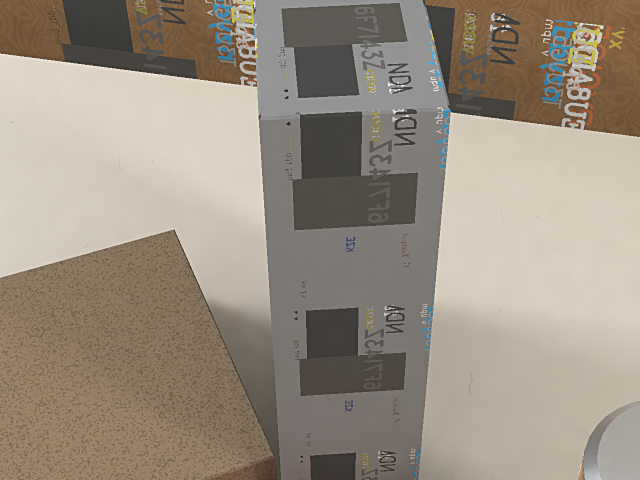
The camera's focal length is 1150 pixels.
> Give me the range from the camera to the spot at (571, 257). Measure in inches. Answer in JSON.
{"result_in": 24.5}
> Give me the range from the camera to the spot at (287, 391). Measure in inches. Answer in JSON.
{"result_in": 16.8}
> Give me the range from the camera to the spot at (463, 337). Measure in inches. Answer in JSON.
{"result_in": 23.0}
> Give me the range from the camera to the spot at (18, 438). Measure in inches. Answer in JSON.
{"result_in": 19.0}
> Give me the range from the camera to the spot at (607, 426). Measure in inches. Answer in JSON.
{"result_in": 15.5}
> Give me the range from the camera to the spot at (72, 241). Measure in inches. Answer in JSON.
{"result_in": 25.0}
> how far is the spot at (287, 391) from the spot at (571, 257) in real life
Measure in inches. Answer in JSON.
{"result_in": 9.9}
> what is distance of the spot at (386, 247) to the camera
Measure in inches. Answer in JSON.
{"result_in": 14.8}
